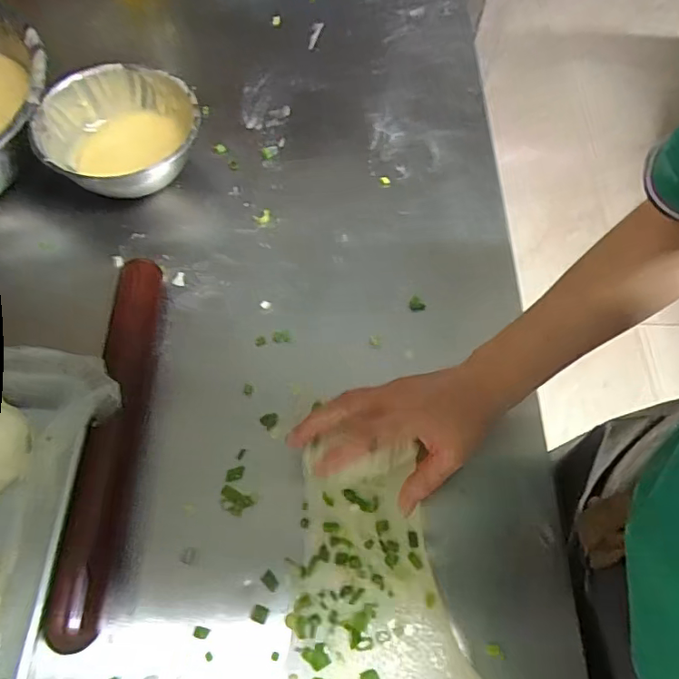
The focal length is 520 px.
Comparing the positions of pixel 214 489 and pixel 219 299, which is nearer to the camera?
pixel 214 489

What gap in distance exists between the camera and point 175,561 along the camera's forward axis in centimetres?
40.4

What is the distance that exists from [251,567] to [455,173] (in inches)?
18.34

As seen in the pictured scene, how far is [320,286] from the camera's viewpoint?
1.742 feet

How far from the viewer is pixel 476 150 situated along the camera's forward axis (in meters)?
0.616

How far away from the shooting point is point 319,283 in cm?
53.2

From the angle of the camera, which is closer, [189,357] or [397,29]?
[189,357]

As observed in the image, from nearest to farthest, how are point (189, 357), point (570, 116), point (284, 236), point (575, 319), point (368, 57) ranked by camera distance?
point (575, 319)
point (189, 357)
point (284, 236)
point (368, 57)
point (570, 116)

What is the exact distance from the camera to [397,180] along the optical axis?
0.600 metres

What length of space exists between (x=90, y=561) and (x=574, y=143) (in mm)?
1797

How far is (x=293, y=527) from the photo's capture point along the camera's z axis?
1.381ft

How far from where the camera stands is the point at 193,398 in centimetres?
46.7

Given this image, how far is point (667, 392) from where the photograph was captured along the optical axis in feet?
2.467

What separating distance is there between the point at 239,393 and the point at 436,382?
0.612 feet

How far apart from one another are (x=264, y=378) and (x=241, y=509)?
11.8 cm

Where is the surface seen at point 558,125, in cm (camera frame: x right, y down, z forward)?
(72.2, -70.4, 169.7)

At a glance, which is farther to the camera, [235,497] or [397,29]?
[397,29]

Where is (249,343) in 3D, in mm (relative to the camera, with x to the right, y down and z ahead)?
(-87, 4, 495)

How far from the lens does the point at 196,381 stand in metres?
0.475

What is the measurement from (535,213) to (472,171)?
114.6 cm

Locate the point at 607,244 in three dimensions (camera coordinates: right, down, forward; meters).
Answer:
(0.206, -0.073, 0.396)

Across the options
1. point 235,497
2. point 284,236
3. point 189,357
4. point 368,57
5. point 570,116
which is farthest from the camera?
point 570,116

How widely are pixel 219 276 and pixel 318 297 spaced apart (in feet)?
0.345
